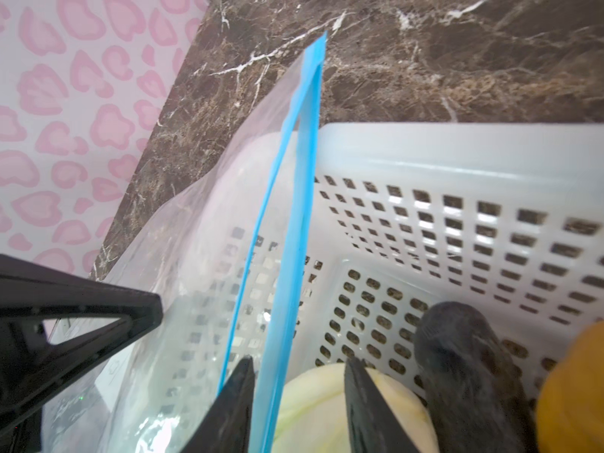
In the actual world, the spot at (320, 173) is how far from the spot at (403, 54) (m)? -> 0.180 m
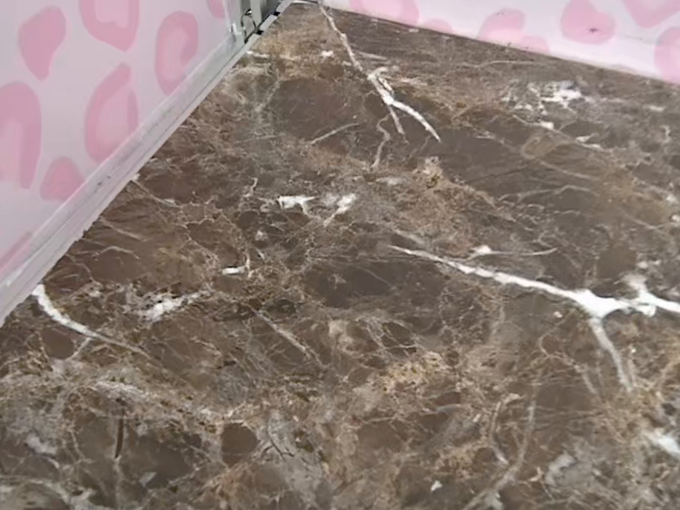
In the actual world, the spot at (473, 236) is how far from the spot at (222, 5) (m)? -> 0.310 m
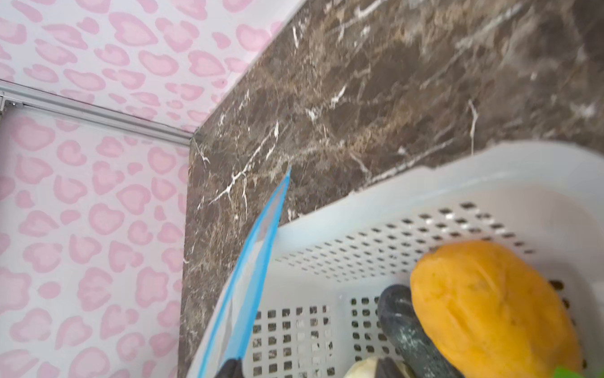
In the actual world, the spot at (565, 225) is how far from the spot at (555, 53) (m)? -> 0.133 m
